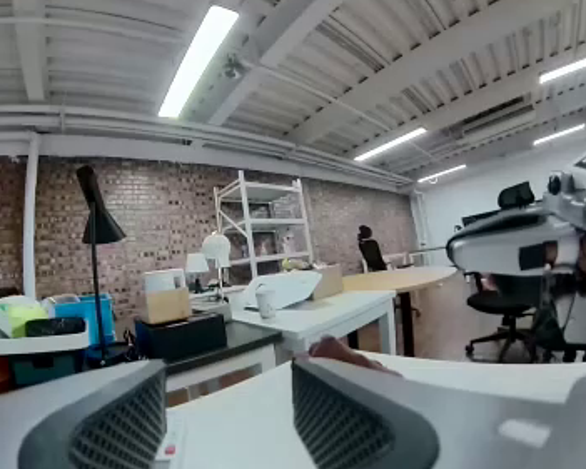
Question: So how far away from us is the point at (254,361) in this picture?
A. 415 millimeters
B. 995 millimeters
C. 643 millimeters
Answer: C

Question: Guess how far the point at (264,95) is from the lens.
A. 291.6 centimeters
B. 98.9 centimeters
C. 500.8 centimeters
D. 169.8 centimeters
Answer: A

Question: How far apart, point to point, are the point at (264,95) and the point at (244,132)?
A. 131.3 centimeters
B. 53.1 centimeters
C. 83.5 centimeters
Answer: B

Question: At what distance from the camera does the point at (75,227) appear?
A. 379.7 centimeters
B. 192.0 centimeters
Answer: B

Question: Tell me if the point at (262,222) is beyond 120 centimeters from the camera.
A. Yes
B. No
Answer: A

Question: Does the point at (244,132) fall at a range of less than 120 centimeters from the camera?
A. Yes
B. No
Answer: B

